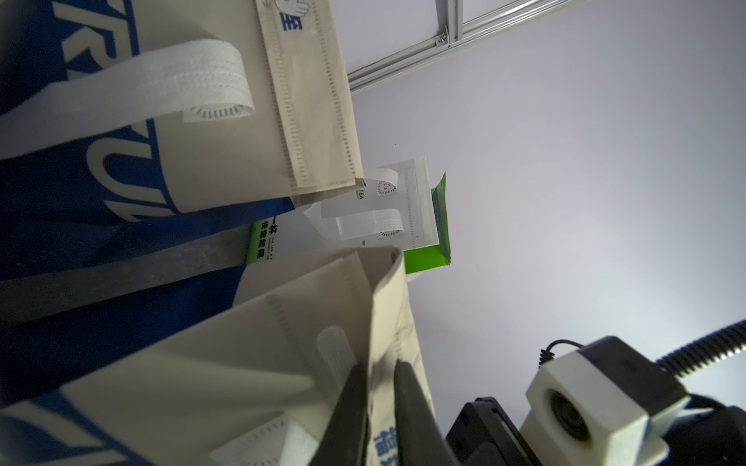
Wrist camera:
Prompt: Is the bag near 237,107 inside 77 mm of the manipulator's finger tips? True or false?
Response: false

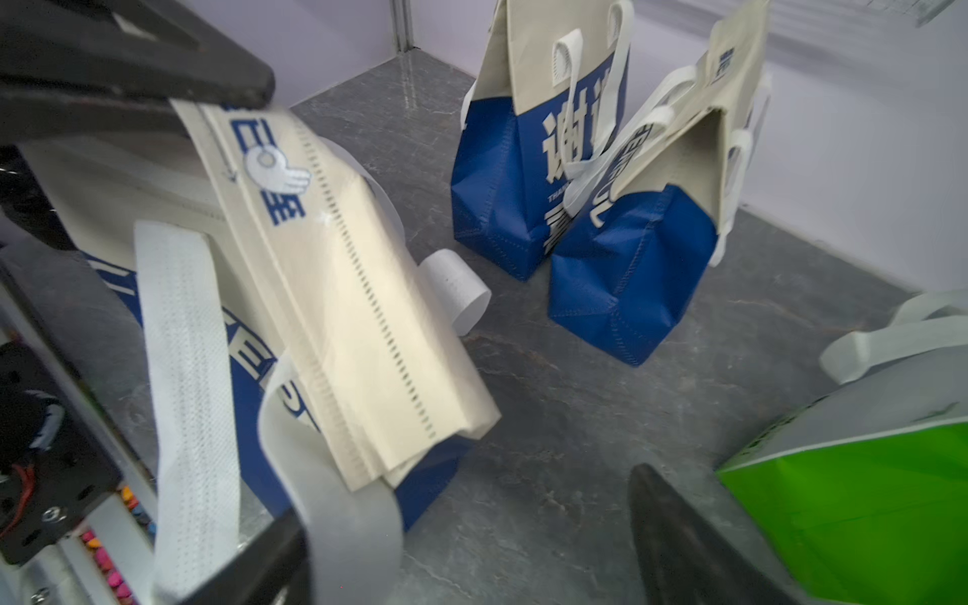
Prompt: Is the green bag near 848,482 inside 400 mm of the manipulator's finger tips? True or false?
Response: true

